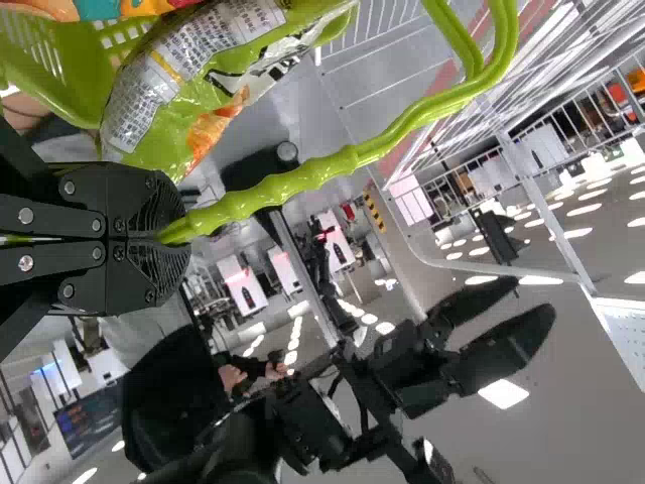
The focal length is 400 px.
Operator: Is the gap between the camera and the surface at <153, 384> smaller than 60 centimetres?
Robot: No.
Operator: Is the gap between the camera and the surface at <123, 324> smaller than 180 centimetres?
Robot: Yes.
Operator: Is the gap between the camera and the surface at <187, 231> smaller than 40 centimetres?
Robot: Yes.
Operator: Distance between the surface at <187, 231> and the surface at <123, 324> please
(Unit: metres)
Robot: Best guess: 1.396 metres.
